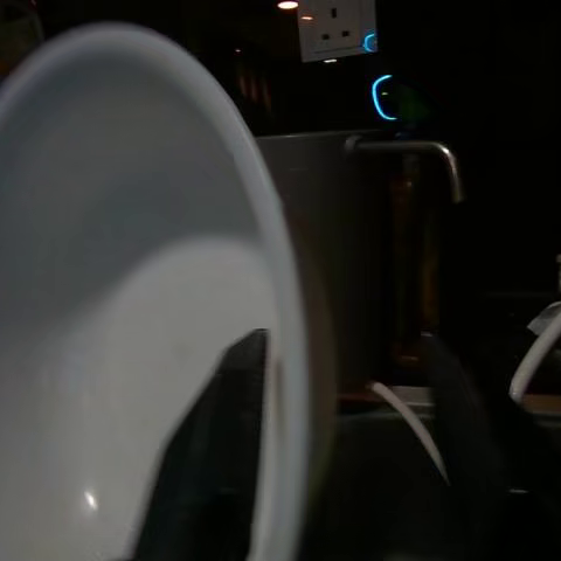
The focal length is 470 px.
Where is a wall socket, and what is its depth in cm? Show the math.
Position in the image: (333, 26)
Edges: (299, 30), (374, 30)
Apparent size = 374 - 299 = 75 px
Actual size: about 7.8 cm
Depth = focal length * actual size / apparent size = 470 * 7.8 / 75 = 48.9 cm
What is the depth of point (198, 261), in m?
0.141
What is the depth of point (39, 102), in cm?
12.2
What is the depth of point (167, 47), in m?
0.100
